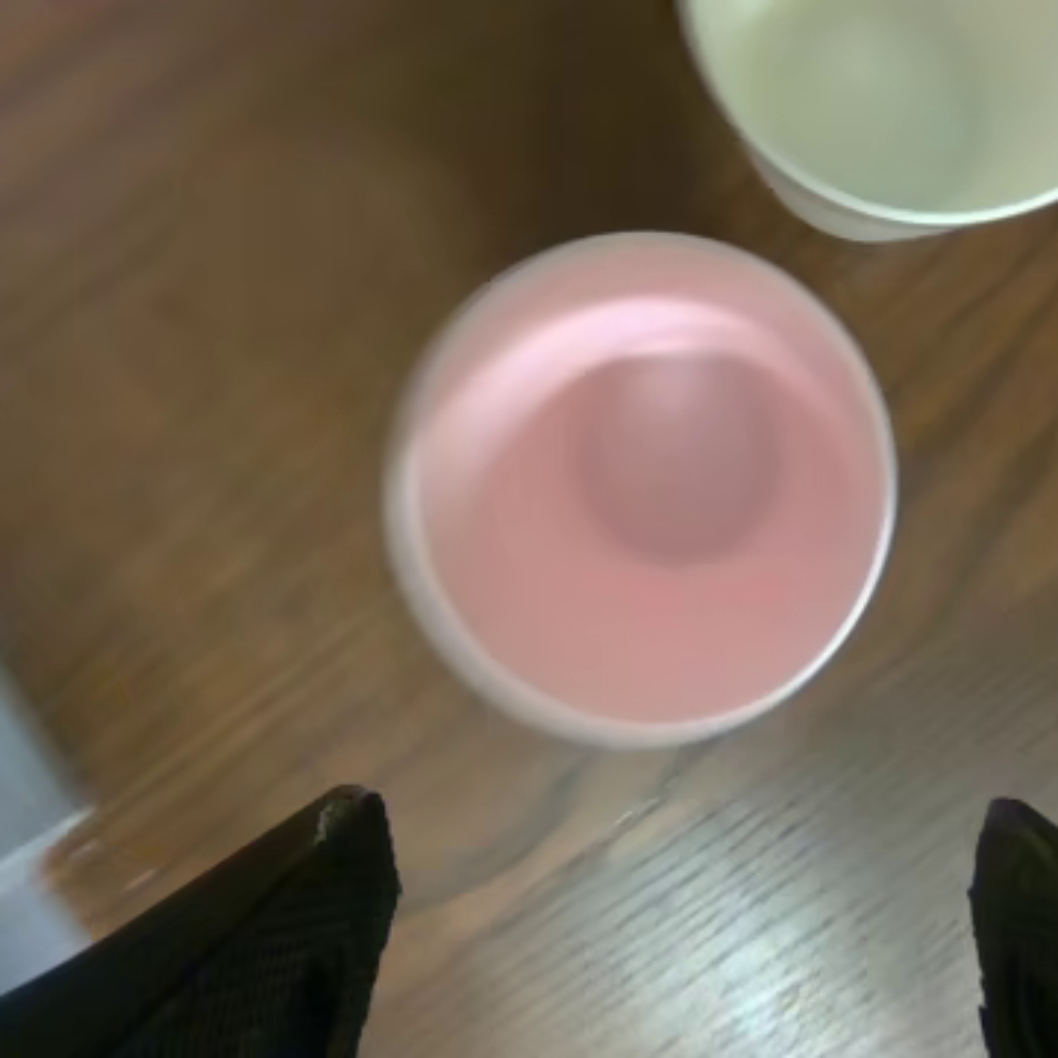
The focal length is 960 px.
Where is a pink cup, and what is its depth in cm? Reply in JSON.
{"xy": [642, 468], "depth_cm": 22.8}
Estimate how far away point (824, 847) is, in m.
0.24
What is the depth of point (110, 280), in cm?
23.2
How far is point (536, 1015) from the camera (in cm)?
24.9
